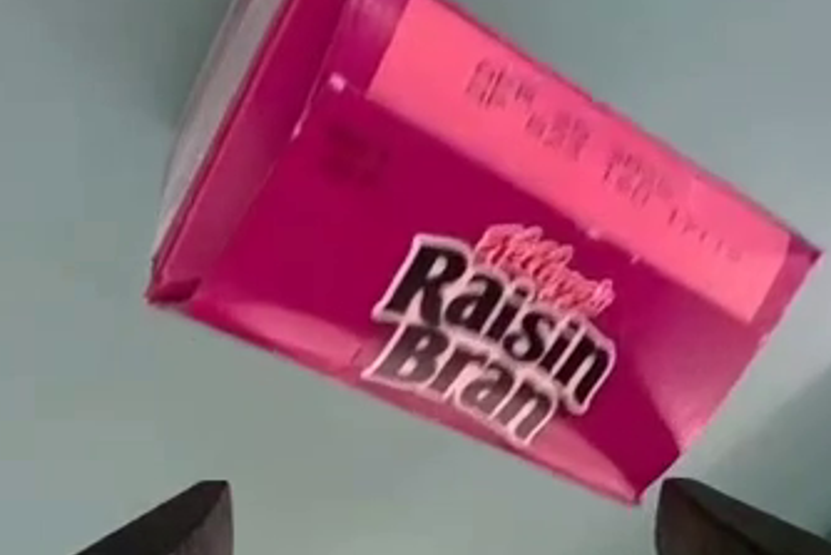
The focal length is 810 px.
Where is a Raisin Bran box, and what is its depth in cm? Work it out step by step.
Position in the image: (439, 232)
Endpoints: (355, 384), (560, 78)
Apparent span = sqrt((560 - 355)**2 + (384 - 78)**2) = 368 px
Actual span ~ 3.7 cm
Depth = focal length * actual span / apparent span = 810 * 3.7 / 368 = 8.1 cm
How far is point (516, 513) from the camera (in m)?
0.261
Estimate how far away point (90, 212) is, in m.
0.193
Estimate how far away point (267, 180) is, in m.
0.075
